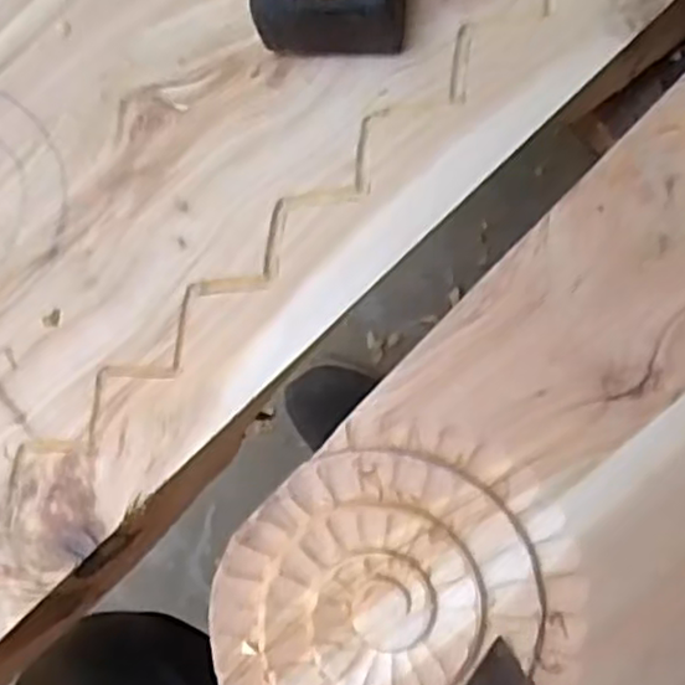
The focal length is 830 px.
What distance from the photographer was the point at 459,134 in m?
0.290

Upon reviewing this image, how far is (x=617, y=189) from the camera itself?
0.904 feet

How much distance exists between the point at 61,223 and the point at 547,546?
206 mm

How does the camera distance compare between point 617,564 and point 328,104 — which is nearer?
point 617,564

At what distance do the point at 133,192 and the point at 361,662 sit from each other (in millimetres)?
183

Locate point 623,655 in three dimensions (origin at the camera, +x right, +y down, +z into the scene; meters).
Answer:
(0.087, 0.097, 0.246)

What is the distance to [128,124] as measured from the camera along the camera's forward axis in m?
0.312

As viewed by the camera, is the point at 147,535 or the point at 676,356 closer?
the point at 676,356

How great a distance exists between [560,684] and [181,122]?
0.764ft

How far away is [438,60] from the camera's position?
0.968ft

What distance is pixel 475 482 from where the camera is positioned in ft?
0.879

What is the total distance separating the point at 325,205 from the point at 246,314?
0.154 feet

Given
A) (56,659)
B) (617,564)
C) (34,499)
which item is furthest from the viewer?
(56,659)

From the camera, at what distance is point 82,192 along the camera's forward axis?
0.309 metres

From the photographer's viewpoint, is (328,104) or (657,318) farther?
(328,104)

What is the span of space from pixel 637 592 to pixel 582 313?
0.090 m

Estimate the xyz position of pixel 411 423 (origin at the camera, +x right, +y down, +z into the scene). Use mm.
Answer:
(23, 27, 271)

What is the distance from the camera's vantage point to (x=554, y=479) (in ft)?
0.853

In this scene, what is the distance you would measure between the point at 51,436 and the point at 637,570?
203 mm

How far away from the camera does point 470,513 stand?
0.265m

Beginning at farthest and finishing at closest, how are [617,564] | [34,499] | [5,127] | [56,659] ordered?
[56,659] > [5,127] > [34,499] > [617,564]

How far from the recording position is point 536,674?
0.254 meters

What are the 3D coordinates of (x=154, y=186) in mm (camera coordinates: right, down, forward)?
(-68, -56, 306)
